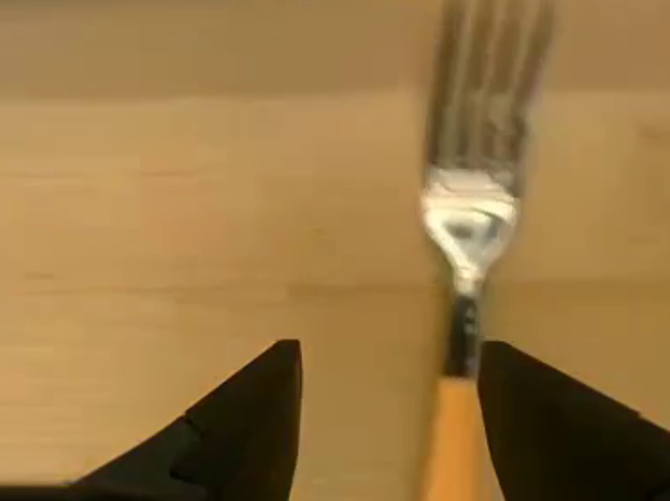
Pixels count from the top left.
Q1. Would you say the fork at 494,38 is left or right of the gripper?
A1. I'd say right.

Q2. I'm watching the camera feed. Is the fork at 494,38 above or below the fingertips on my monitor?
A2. The fork at 494,38 appears above the fingertips in the camera image.

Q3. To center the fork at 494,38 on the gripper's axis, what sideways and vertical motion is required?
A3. It's 2.7 centimetres to the right and 5.8 centimetres up in the gripper's frame.

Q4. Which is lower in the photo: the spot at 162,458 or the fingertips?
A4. In the photo, the spot at 162,458 appears lower than the fingertips.

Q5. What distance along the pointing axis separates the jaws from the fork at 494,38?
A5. Approximately 5.8 centimetres.

